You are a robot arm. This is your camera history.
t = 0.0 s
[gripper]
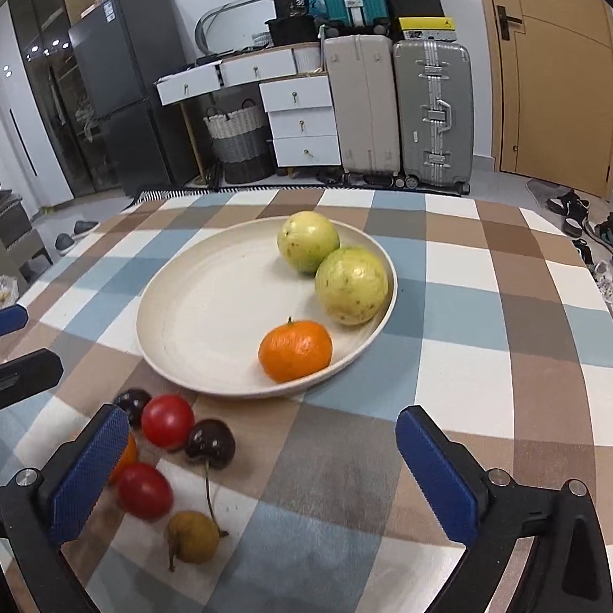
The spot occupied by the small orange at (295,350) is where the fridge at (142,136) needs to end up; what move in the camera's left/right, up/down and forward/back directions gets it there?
77 centimeters right, then 114 centimeters down, then 152 centimeters back
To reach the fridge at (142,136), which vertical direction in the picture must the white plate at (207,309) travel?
Up
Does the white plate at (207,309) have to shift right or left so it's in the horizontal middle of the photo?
Right
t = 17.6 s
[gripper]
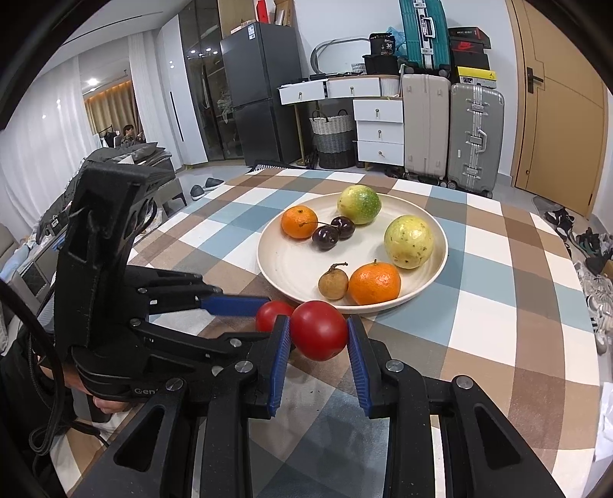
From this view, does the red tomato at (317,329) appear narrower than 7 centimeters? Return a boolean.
True
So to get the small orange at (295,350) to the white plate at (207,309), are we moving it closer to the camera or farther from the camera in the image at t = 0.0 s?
Farther
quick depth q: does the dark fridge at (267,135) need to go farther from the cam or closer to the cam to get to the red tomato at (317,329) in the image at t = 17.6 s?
Closer
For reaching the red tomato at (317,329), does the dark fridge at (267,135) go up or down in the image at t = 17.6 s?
Down
